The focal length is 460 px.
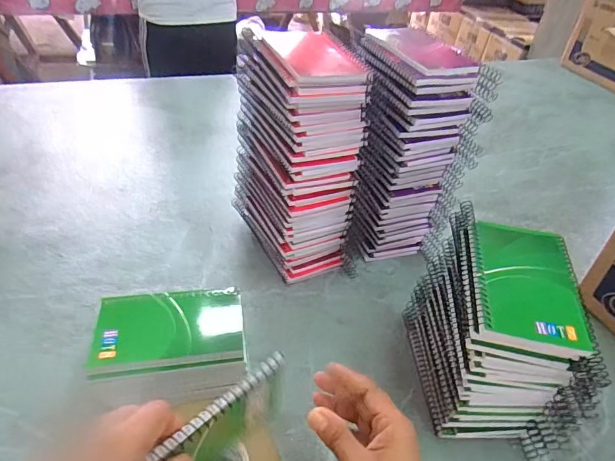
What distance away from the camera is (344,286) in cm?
60.9

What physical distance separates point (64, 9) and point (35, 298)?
1689 millimetres

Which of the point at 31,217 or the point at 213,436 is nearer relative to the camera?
the point at 213,436

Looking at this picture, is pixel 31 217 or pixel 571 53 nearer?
pixel 31 217

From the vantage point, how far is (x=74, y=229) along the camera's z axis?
0.670 metres

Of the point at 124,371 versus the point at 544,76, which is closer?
the point at 124,371

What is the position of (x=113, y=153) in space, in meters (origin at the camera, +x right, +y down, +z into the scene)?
(-0.354, -0.142, 0.855)

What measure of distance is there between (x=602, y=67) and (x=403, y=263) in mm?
1152

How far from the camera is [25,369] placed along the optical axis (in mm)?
496

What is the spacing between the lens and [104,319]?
17.20 inches

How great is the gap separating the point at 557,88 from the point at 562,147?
488 mm

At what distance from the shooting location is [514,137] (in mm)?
993

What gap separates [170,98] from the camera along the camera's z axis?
106.0 centimetres

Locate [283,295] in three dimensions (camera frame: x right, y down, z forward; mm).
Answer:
(-29, 83, 583)

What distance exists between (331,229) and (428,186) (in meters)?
0.145

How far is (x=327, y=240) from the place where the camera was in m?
0.595

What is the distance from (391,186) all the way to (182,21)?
1.418 meters

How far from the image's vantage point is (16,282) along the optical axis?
1.912ft

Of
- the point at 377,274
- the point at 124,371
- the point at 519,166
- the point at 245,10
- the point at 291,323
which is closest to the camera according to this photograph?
the point at 124,371

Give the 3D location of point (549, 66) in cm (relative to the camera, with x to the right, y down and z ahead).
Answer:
(80.2, -54.4, 146.8)

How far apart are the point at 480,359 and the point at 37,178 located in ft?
2.381

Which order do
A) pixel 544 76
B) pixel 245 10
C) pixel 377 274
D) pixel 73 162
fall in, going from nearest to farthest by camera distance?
pixel 377 274 → pixel 73 162 → pixel 544 76 → pixel 245 10

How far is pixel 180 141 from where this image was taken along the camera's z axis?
901 mm
